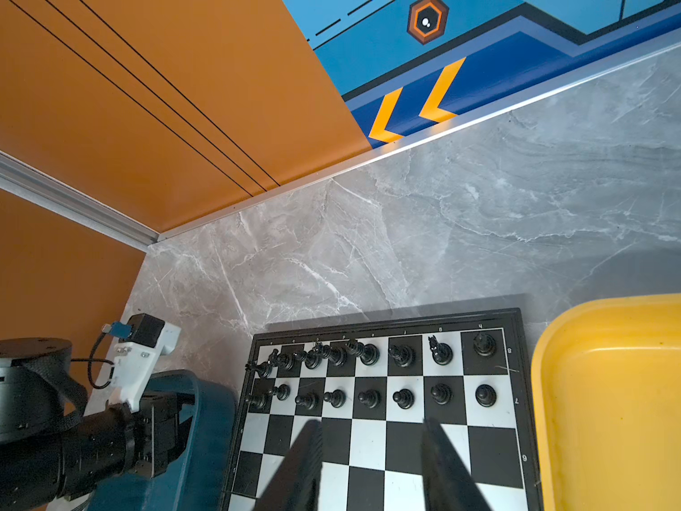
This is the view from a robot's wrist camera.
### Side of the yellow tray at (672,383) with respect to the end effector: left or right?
Right.

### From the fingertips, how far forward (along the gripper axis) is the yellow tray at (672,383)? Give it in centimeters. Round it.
9 centimeters.

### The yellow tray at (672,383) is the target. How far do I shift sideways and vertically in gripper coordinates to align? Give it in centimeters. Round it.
21 centimeters to the right, 8 centimeters down.

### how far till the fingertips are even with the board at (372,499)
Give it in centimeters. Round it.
8 centimeters.

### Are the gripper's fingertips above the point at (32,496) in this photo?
Yes.

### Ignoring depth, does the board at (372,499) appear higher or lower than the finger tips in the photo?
Lower.

